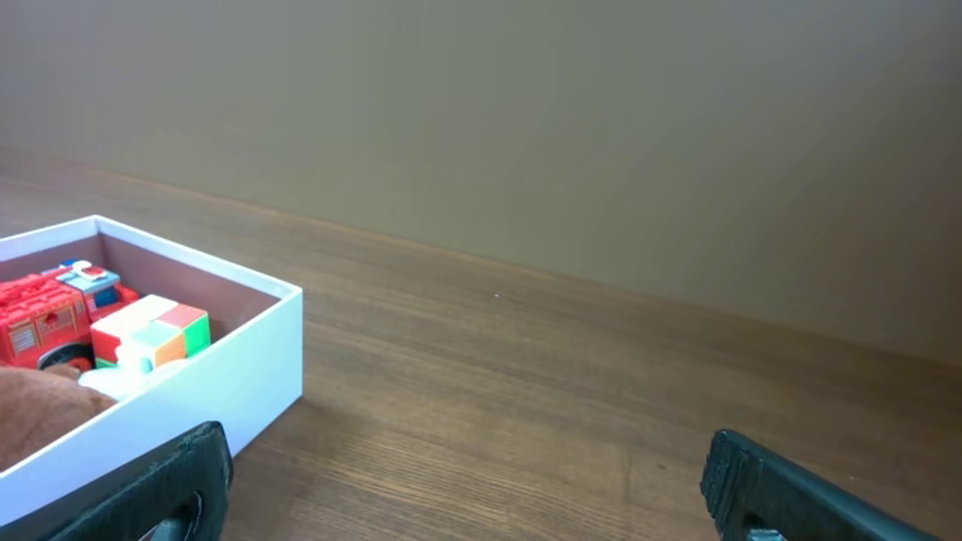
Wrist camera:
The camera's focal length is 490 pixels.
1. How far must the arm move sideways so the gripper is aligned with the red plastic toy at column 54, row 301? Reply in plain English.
Just about 26.5 cm left.
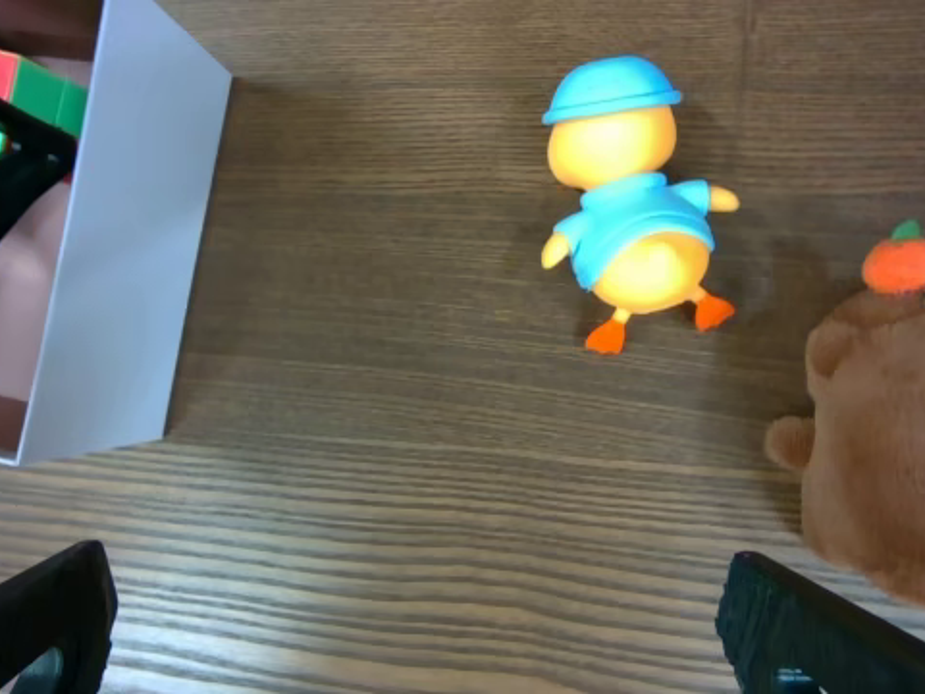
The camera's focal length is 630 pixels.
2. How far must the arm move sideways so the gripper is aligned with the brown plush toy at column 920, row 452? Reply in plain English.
Just about 15.5 cm right.
